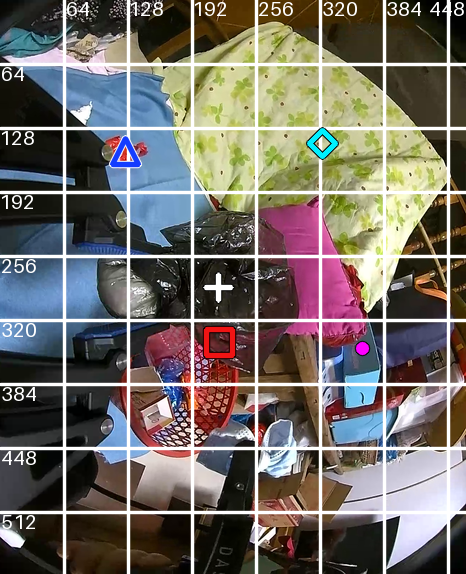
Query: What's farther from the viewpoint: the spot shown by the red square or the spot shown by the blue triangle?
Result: the spot shown by the blue triangle
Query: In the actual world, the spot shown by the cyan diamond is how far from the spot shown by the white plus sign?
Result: about 110 centimeters
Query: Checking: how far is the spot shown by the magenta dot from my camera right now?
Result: about 53 centimeters
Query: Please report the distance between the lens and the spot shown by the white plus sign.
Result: about 11 centimeters
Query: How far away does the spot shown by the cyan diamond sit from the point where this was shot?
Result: about 81 centimeters
